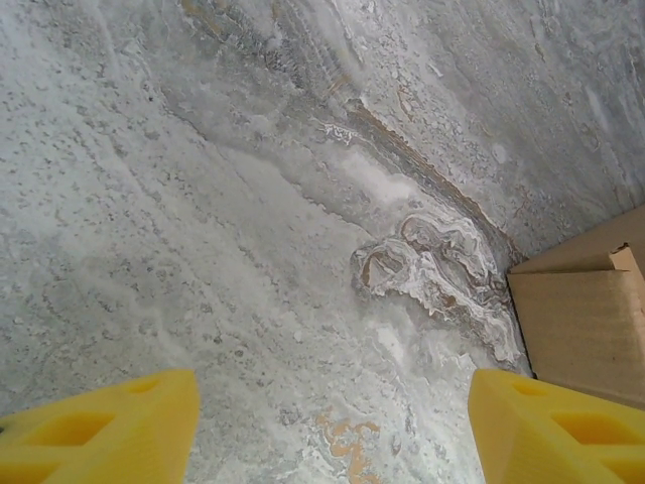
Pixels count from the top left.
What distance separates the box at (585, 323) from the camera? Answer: Somewhere near 0.160 metres.
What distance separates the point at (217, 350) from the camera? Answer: Somewhere near 0.122 metres.
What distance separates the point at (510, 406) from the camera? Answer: Somewhere near 0.073 metres.
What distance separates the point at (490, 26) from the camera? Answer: Somewhere near 0.211 metres.
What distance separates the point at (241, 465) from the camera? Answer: Somewhere near 0.121 metres.
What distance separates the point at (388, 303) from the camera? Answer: Somewhere near 0.156 metres.
